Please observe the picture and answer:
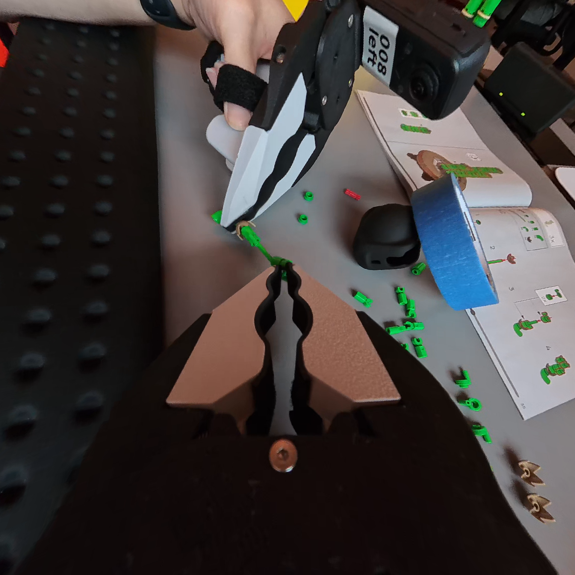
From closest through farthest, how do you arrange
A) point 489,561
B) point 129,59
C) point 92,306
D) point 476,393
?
point 489,561
point 92,306
point 476,393
point 129,59

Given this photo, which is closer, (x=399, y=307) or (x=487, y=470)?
(x=487, y=470)

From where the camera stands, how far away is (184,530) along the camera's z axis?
1.61 inches

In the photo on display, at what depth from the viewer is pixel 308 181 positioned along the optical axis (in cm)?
22.6

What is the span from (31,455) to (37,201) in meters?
0.130

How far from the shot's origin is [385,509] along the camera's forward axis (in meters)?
0.043

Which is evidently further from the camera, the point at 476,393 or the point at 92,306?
the point at 476,393

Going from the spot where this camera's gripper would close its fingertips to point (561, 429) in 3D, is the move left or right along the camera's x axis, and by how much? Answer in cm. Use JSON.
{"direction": "right", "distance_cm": 20.6}

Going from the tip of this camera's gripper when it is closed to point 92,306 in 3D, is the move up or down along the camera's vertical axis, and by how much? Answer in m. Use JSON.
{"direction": "down", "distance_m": 0.023}

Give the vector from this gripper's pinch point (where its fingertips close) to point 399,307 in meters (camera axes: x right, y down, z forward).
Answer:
(0.091, 0.029, 0.039)

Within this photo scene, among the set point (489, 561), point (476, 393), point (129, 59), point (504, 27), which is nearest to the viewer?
point (489, 561)

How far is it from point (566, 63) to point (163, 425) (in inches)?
132.65

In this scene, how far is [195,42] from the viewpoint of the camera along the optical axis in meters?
0.275

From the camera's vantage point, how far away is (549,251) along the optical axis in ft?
0.848

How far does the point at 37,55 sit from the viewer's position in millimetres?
184

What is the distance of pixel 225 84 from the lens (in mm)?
152

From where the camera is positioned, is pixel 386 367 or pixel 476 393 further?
pixel 476 393

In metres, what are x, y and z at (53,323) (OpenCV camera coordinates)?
(-0.111, 0.017, 0.115)

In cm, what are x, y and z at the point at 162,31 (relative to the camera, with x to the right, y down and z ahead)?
(-13.9, -28.5, 26.8)

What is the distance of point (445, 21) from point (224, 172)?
167mm

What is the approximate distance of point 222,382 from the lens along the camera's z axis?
69mm

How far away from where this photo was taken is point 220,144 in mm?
168

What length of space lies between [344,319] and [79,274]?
137 millimetres

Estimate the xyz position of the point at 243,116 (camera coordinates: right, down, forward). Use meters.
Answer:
(-0.028, -0.112, 0.158)

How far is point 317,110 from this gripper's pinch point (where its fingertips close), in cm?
12.3

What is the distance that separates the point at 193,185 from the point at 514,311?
0.989 feet
